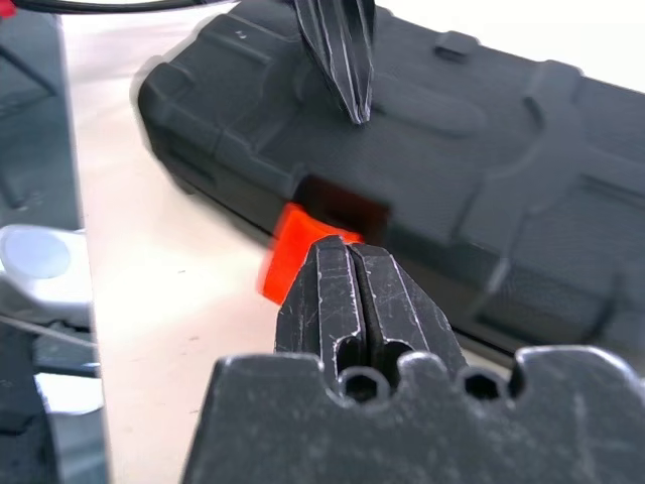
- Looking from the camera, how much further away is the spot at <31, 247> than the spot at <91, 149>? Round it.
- 0.13 metres
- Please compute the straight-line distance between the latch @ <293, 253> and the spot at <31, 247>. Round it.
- 0.36 metres
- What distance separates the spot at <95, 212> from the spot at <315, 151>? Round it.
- 0.14 metres
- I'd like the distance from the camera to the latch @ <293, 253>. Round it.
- 0.14 metres
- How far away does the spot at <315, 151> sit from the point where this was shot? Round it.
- 0.15 metres
